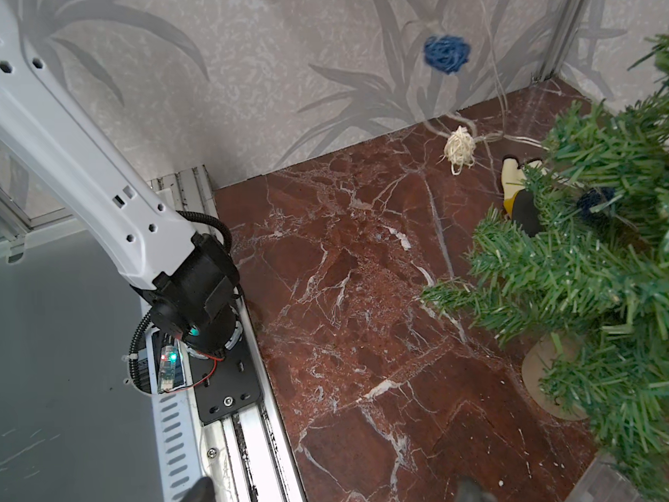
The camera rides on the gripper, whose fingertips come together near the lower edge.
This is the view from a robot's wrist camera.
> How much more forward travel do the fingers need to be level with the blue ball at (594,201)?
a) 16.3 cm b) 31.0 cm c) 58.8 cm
a) 16.3 cm
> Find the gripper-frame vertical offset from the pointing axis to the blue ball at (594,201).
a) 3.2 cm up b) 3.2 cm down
a) 3.2 cm up
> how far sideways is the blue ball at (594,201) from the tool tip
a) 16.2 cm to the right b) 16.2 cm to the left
a) 16.2 cm to the right
